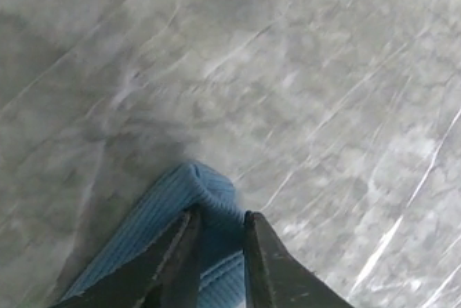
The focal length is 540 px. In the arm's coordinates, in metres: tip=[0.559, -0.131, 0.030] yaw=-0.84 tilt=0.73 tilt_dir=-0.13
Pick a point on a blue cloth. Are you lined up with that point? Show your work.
Blue cloth: pixel (191, 184)
Where the gripper would land if lowered vertically: (211, 212)
Gap right in the image ~ -0.005 m
Gap up in the image ~ 0.010 m
Image right, in the arm's axes = (cos(yaw), sin(yaw)) = (cos(-0.84), sin(-0.84)) = (0.667, -0.745)
Image up, in the arm's axes = (-sin(yaw), cos(yaw)) = (0.745, 0.667)
Move = gap right * image right + gap up * image up = -0.005 * (0.667, -0.745) + 0.010 * (0.745, 0.667) = (0.004, 0.010) m
Goal = tip + move = (0.559, -0.131) + (0.004, 0.010) = (0.563, -0.121) m
Length of the move = sqrt(0.004**2 + 0.010**2) = 0.011 m
Lined up (within 0.02 m)? 0.011 < 0.02, so yes
